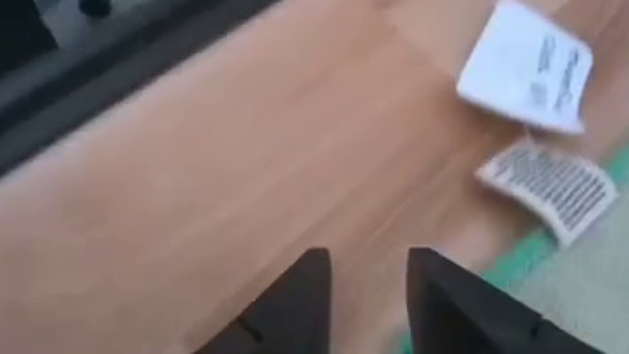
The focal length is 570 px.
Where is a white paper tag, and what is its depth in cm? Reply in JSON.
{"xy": [564, 187], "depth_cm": 15.3}
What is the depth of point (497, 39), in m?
0.169
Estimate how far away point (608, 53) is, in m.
0.178
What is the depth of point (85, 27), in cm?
14.6
